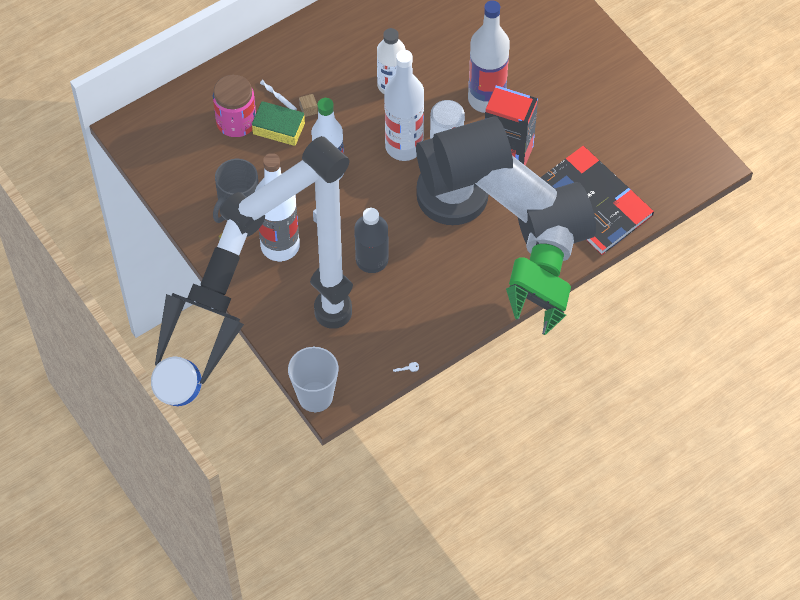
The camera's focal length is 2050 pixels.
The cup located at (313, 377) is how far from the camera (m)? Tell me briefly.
Roughly 3.83 m from the viewpoint.
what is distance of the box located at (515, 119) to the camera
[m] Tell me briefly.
Its depth is about 3.93 m.
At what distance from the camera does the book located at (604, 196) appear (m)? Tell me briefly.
Close to 4.02 m.
